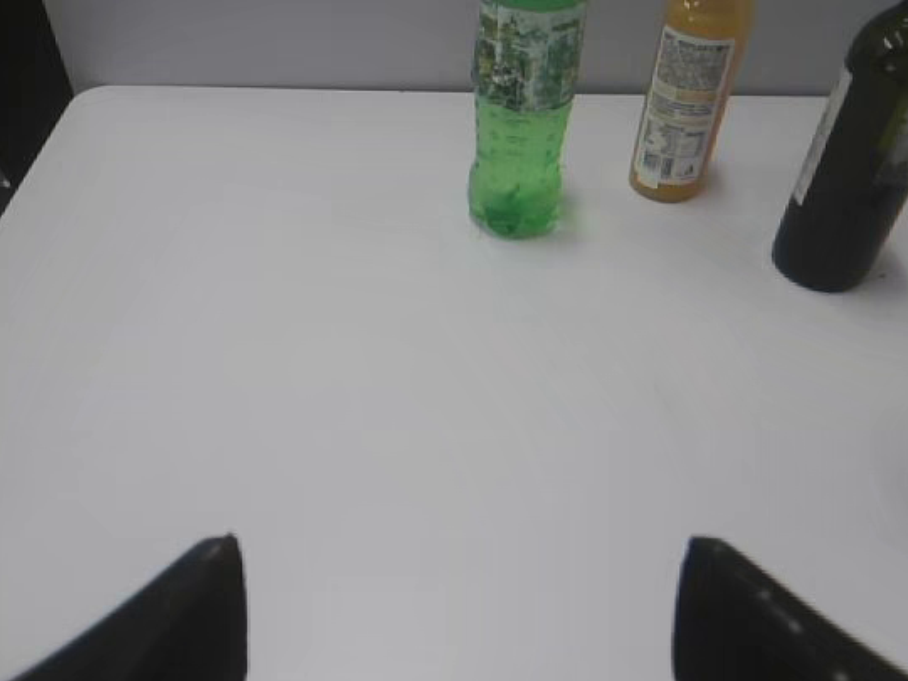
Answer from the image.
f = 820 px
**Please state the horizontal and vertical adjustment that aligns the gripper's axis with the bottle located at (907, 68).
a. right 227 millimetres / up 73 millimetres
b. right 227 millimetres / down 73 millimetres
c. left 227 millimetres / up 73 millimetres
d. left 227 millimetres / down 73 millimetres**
a

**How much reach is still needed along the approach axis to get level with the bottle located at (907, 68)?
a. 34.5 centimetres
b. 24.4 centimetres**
a

